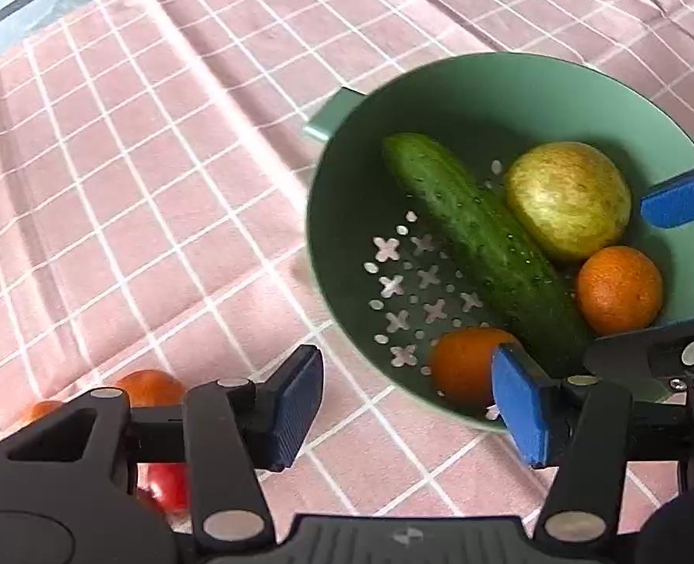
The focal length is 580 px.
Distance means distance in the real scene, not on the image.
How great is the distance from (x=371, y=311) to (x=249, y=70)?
0.21m

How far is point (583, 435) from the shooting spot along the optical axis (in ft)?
0.27

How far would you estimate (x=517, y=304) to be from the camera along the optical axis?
26.4 cm

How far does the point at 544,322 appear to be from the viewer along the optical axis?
26.1 cm

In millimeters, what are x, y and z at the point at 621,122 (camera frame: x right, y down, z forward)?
(147, -84, 278)

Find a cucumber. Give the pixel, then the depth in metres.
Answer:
[481,235], 0.268 metres

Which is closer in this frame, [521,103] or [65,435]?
[65,435]

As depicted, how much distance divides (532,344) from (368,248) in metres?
0.10

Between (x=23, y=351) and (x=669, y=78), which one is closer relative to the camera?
(x=23, y=351)

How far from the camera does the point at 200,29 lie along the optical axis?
42.4 cm

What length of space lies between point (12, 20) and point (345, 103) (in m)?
1.32

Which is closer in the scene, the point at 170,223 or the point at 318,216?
the point at 318,216

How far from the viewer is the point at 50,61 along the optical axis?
427 mm

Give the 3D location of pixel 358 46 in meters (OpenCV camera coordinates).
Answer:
(0.006, -0.171, 0.400)

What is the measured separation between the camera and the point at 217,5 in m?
0.44

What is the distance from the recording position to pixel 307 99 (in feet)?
1.25

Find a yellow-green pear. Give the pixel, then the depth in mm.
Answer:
[568, 201], 264 mm

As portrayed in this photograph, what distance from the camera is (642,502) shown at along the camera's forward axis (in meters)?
0.25

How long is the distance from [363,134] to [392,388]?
126mm

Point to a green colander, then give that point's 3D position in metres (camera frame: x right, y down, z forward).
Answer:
(544, 87), at (0.106, -0.104, 0.289)
